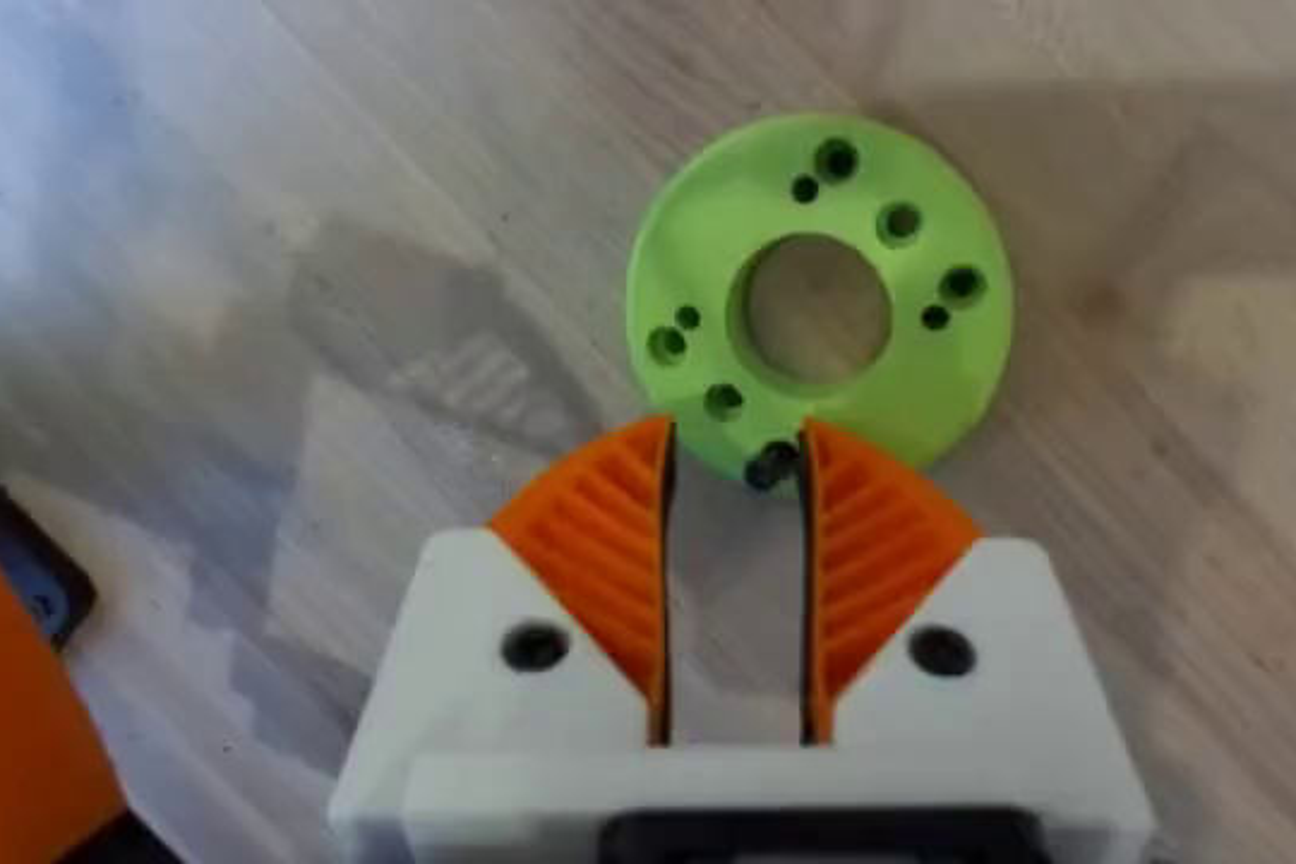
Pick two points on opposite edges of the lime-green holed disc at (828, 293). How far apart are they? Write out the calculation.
True size: about 8.8 cm
Edges: (627, 310), (1010, 278)
Size in the image = sqrt((1010 - 627)^2 + (310 - 278)^2) = 384 px
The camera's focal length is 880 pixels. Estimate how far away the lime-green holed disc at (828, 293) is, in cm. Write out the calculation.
Depth = focal length * true size / size in the image = 880 * 8.8 / 384 = 20.2 cm
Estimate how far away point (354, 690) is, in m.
0.279
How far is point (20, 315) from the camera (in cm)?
28.0
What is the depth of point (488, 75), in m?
0.227
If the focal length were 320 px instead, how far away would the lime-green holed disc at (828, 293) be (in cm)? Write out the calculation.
Depth = focal length * true size / size in the image = 320 * 8.8 / 384 = 7.3 cm
